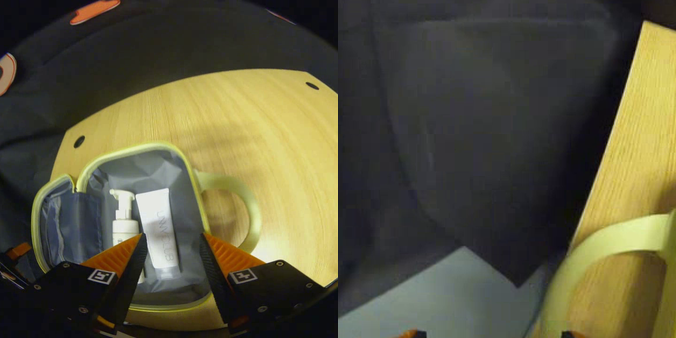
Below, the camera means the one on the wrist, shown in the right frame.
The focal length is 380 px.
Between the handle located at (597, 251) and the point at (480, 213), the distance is 22.0 inches.
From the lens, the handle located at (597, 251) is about 8.3 inches away.
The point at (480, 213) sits 29.9 inches from the camera.
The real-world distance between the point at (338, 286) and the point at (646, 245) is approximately 26.6 inches.
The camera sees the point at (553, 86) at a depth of 23.3 inches.
